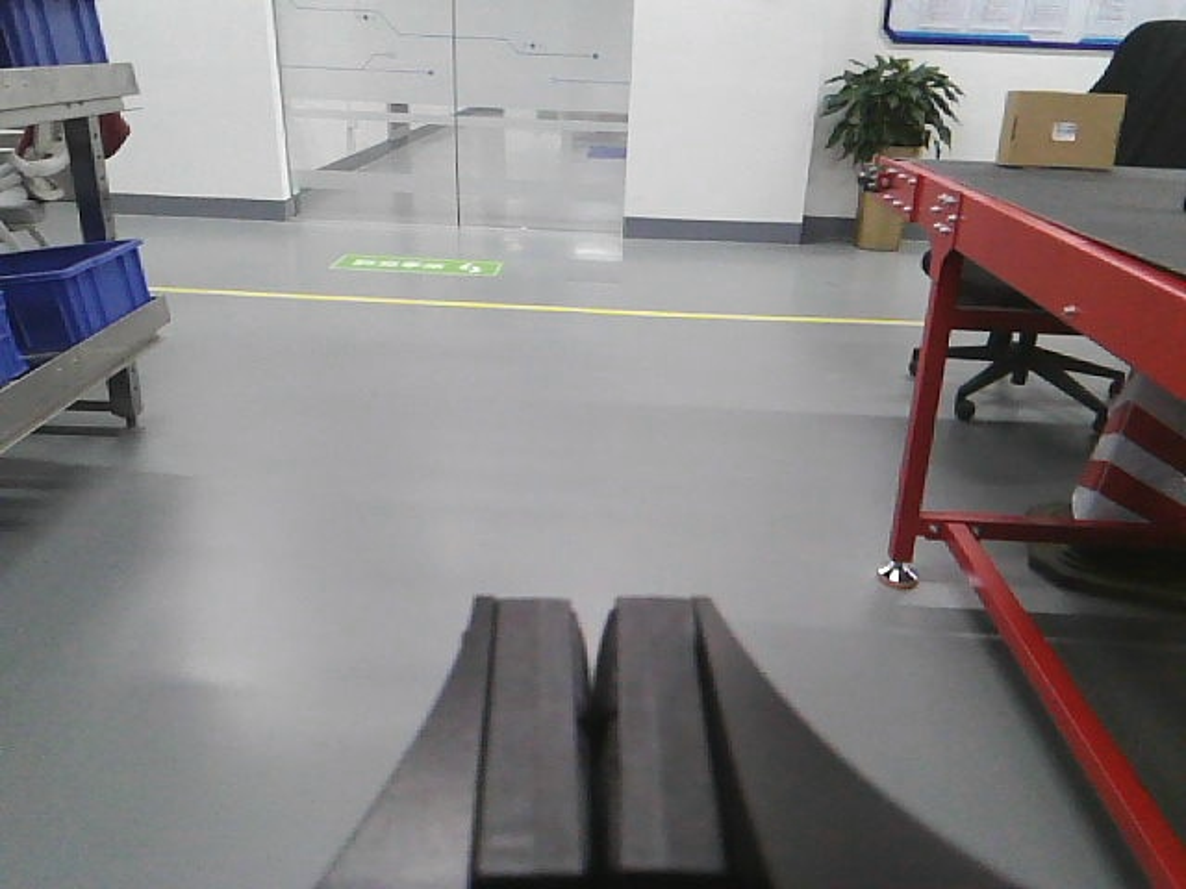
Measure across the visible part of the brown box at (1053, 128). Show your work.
True size ≈ 23.6 cm
Edges: (1004, 127), (1119, 131)
Size in pixels = √((1119 − 1004)² + (131 − 127)²) = 115 px
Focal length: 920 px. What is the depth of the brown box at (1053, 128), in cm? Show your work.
Depth = focal length × true size ÷ size in pixels = 920 × 23.6 ÷ 115 = 188.8 cm
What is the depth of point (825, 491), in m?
2.212
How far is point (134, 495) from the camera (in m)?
2.089
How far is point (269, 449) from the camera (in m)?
2.323
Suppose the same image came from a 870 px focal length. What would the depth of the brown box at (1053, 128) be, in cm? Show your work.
Depth = focal length × true size ÷ size in pixels = 870 × 23.6 ÷ 115 = 178.5 cm
